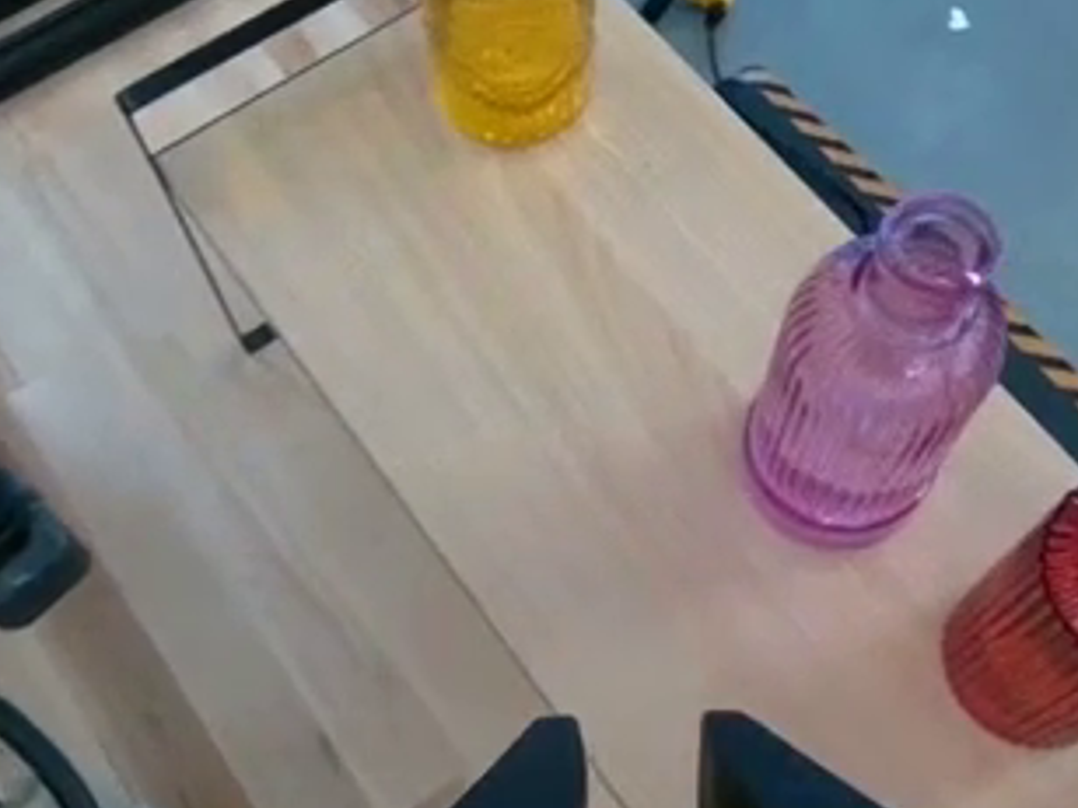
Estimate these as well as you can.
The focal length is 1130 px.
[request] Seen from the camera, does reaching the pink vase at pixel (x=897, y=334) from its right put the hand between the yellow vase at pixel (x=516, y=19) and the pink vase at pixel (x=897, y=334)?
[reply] no
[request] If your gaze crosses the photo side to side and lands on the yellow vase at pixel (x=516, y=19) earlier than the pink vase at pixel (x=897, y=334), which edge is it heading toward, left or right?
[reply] right
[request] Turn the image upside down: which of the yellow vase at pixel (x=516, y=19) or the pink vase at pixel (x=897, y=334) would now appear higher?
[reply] the pink vase
